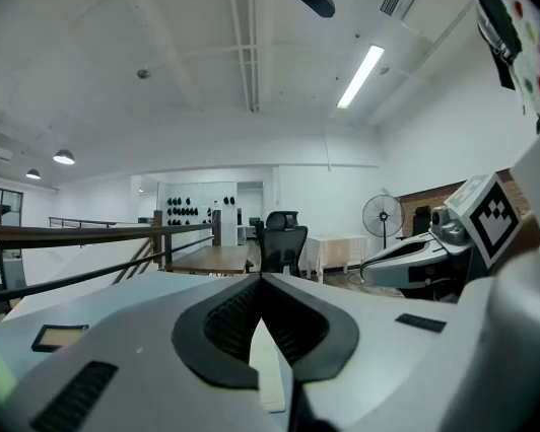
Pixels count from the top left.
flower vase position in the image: Not in view
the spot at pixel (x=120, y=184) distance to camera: 9.0 feet
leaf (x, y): Not in frame
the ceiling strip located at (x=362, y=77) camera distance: 4.6 feet
